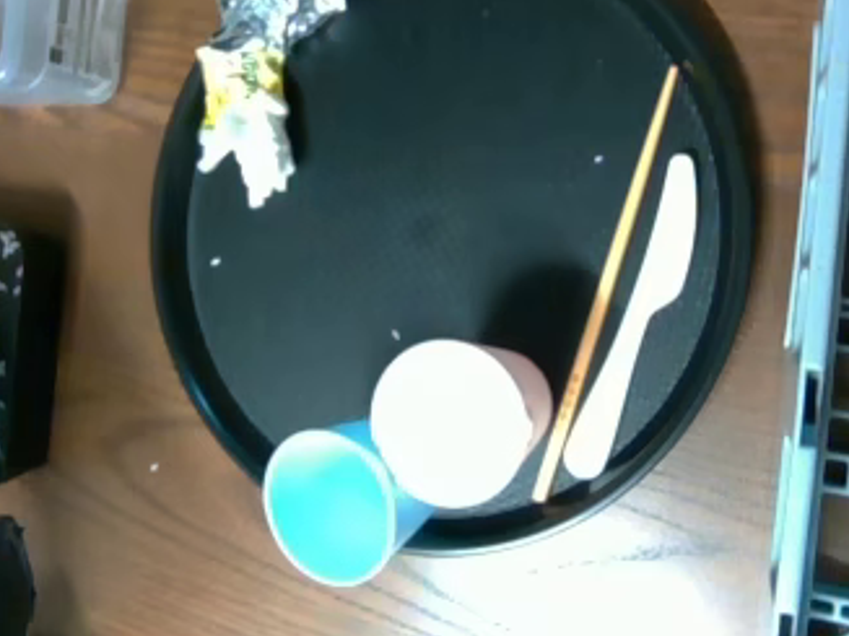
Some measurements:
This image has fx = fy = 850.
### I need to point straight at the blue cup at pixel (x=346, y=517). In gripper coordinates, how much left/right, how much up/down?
left: 0.058 metres, down: 0.216 metres

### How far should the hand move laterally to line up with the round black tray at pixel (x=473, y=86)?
right: 0.007 metres

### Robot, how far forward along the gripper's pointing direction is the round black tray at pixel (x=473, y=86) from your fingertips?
about 0.406 metres

